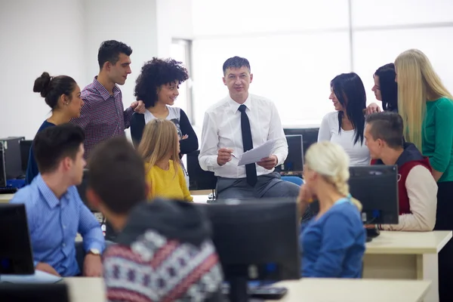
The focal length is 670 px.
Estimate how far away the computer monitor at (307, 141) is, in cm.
591.0
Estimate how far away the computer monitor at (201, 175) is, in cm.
506.6
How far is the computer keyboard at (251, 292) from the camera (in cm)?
251.6
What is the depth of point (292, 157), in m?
5.48
